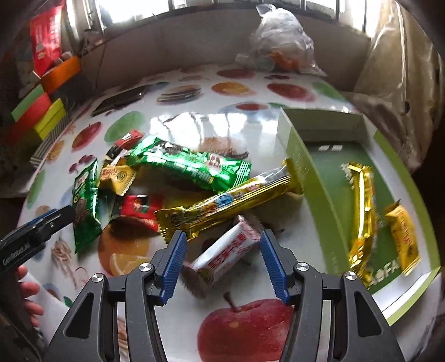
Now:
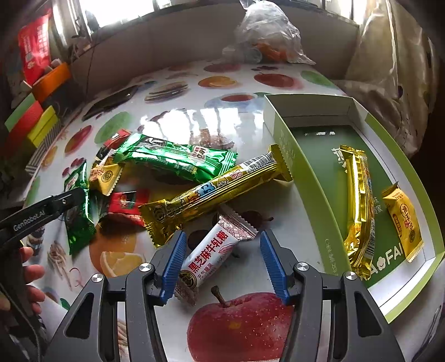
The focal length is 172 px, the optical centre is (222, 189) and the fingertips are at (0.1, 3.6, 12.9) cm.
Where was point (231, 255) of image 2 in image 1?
[243, 261]
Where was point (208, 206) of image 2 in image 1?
[224, 216]
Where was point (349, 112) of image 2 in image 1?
[358, 129]
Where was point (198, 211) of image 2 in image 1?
[214, 220]
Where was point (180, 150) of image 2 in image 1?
[196, 158]
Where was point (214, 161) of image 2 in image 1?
[229, 171]
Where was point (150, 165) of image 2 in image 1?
[167, 171]
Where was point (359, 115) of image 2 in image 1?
[367, 133]
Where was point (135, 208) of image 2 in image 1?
[149, 212]
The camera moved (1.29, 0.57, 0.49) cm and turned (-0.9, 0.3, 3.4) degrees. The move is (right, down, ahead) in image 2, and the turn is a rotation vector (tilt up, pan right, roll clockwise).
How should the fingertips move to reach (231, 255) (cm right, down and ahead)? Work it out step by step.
In image 1: (243, 261)
Lens distortion: too large to triangulate
Depth by eye ≈ 12.1 cm
Right of the camera ≈ 0.7 cm
Down from the camera ≈ 4.9 cm
From the fingertips = (right, down, depth) - fingertips = (0.7, 4.9, 12.1) - (0.1, 3.6, 12.9) = (0.6, 1.3, -0.8) cm
Is that point where the fingertips would close? yes
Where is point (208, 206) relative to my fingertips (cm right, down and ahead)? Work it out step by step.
In image 1: (224, 216)
Lens distortion: small
With the camera's turn undone = (224, 216) rotated by (0.9, -0.3, -3.4) degrees = (225, 213)
Disparity in x = 225 - 208 = 17 px
Pixels from centre = 225 - 222 = 3 px
Depth = (focal length · move right - pixels from centre · move ahead) / disparity = (172 · 1.29 - 3 · 0.49) / 17 = (221.88 - 1.47) / 17 = 220.41 / 17 = 13.0 cm
Right of the camera = (x - centre x) · depth / focal length = (208 - 222) · 13.0 / 172 = -1.1 cm
Down from the camera = (y - centre y) · depth / focal length = (206 - 189) · 13.0 / 172 = 1.3 cm
From the fingertips = (right, down, depth) - fingertips = (-1.1, 1.3, 13.0) - (0.1, 3.6, 12.9) = (-1.2, -2.3, 0.1) cm
Is that point where the fingertips would close? no
